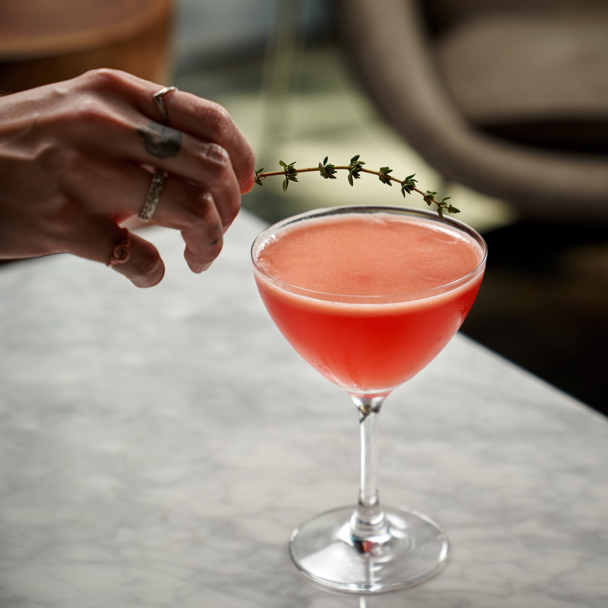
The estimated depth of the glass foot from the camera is 18.8 inches.
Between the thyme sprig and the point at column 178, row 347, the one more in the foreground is the thyme sprig.
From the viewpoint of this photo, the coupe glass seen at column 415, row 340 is 17.3 inches away.
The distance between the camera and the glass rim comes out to 19.7 inches.
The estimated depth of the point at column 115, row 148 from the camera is 16.3 inches.
